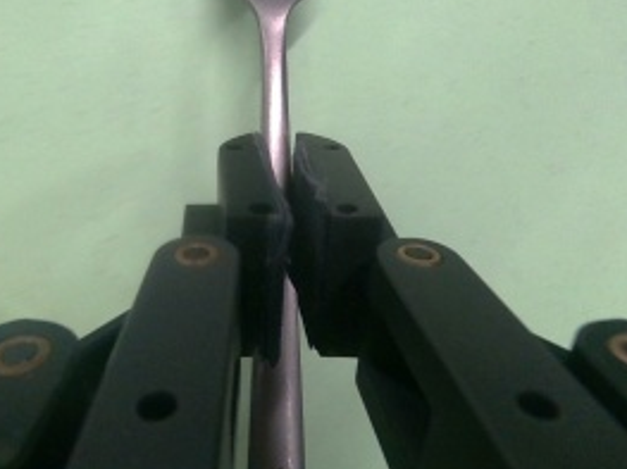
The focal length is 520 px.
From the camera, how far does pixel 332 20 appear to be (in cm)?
12.9

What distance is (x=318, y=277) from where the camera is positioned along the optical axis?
0.086 m

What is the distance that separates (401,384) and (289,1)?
8.4 centimetres

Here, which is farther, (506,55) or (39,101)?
(506,55)

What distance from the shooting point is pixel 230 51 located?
12.3cm

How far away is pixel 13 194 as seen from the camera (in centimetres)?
10.8

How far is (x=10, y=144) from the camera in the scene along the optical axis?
108mm

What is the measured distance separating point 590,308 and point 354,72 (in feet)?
0.295

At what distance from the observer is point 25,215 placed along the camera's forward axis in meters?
0.109

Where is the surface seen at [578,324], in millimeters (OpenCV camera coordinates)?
(70, 24, 149)

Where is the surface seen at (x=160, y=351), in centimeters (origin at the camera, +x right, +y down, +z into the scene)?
(-1.8, 1.4, 5.9)

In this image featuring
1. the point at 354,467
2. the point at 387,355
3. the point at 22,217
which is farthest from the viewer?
the point at 354,467

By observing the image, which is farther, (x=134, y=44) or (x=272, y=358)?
(x=134, y=44)

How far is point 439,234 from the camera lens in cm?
13.7

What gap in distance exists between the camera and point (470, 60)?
13.8 centimetres

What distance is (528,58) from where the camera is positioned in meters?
0.143

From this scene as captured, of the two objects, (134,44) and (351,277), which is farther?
(134,44)

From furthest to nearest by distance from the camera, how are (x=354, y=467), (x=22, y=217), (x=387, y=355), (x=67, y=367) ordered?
(x=354, y=467), (x=22, y=217), (x=387, y=355), (x=67, y=367)

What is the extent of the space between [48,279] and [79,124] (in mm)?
36

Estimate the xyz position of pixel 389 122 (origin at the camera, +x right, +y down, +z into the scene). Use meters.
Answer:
(0.019, -0.028, 0.133)

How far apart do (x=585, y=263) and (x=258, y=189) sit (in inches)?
4.01

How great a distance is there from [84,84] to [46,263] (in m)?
0.042

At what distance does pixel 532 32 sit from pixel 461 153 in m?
0.039
